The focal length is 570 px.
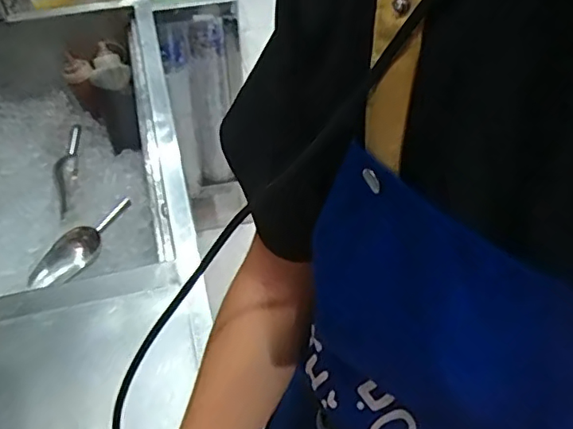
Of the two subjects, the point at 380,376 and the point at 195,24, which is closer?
the point at 380,376

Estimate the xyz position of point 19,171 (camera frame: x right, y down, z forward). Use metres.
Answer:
(-0.553, -0.088, 1.173)

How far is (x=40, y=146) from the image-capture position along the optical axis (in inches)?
47.86

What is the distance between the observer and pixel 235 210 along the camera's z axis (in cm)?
173.5

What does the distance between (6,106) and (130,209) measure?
0.361 m

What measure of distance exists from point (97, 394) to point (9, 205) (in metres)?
0.634

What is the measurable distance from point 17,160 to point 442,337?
1.103 meters

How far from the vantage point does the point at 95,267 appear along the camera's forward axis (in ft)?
3.368

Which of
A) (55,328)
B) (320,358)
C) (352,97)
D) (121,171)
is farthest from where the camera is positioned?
(121,171)

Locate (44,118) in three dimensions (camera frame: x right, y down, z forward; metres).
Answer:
(-0.527, -0.209, 1.235)

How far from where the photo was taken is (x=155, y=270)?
0.735 meters

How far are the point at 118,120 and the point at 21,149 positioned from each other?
21.1 centimetres

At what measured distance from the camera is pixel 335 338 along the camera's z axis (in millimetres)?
402

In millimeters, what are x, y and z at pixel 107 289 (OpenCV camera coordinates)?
(-227, 96, 721)

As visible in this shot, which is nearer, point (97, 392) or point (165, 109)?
point (97, 392)

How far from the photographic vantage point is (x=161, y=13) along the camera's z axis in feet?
4.055

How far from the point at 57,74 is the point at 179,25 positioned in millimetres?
297

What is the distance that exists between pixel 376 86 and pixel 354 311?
15.1 centimetres

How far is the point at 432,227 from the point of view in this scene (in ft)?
0.925

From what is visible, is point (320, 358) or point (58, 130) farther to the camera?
point (58, 130)

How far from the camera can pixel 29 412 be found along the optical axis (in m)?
0.623

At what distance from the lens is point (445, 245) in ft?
0.922

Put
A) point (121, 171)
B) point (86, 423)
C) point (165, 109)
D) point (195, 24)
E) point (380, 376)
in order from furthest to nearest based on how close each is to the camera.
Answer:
point (195, 24), point (121, 171), point (165, 109), point (86, 423), point (380, 376)
